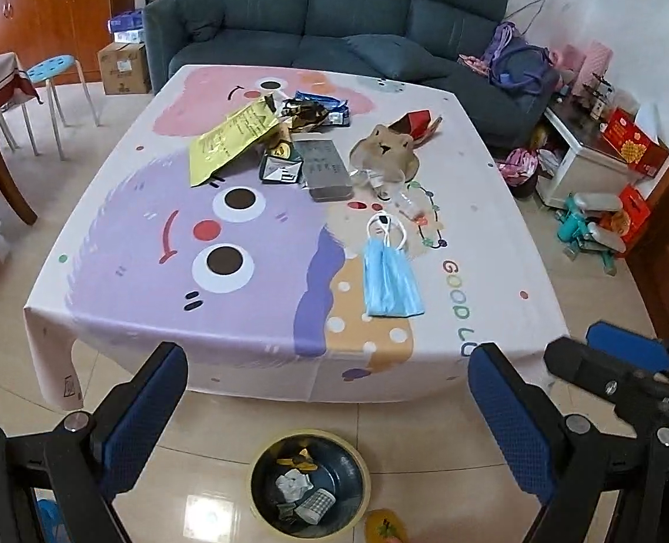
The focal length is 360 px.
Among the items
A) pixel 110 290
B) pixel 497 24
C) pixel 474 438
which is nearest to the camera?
pixel 110 290

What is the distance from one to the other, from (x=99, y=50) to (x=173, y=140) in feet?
7.284

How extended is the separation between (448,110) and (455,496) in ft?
3.254

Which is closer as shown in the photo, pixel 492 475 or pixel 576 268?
pixel 492 475

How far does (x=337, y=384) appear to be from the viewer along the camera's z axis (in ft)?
1.365

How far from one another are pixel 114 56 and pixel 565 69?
2.906 m

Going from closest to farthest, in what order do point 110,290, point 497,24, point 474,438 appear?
point 110,290
point 474,438
point 497,24

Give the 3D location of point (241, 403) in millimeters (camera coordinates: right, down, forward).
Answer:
(-250, 363, 920)

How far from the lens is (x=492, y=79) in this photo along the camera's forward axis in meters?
1.591

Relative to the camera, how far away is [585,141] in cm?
138.3

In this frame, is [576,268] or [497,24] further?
[497,24]

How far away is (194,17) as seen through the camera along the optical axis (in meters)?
1.386

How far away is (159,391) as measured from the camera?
90 mm

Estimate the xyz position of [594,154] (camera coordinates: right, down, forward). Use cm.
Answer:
(126.8, -53.8, 135.7)

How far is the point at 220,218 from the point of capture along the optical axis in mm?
422

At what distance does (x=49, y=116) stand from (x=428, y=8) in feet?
7.999

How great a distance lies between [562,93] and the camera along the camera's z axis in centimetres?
174.0

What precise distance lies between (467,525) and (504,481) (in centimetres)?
17.8

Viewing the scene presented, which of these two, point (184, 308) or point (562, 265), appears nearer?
point (184, 308)

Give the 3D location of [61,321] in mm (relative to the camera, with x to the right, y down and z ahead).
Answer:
(-297, 61, 312)

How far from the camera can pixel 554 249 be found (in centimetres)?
150.3

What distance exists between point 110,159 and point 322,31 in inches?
70.36

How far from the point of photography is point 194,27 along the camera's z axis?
1419 millimetres
